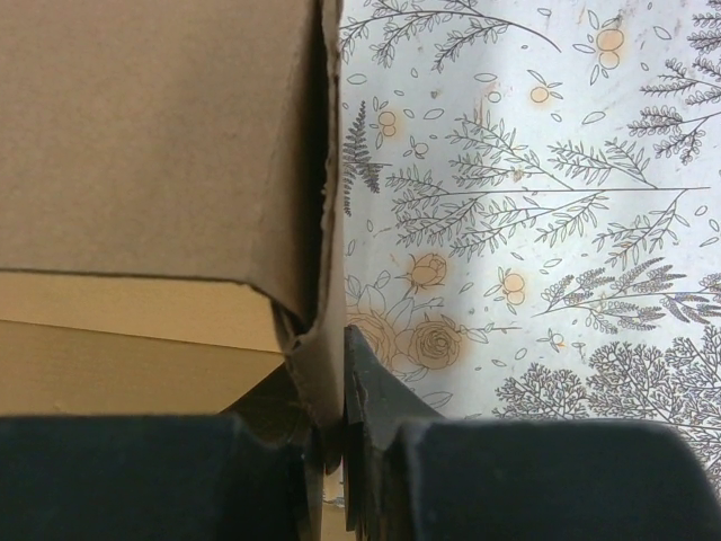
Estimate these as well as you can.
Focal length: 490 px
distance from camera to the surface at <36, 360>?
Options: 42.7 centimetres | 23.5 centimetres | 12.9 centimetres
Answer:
23.5 centimetres
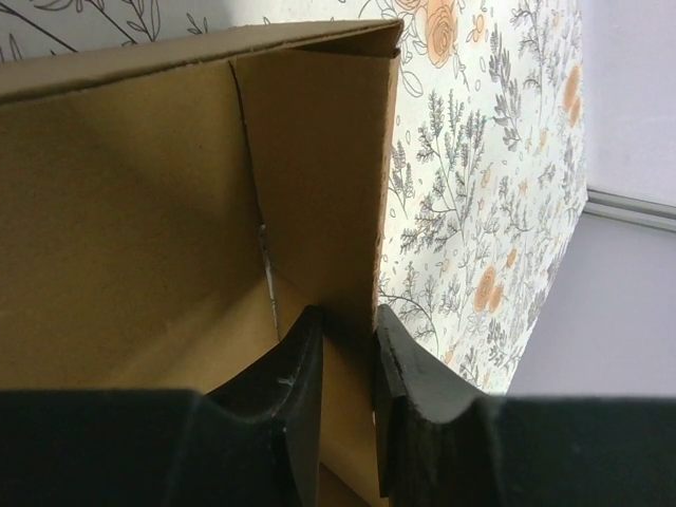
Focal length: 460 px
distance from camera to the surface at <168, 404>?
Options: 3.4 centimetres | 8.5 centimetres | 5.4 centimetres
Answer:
3.4 centimetres
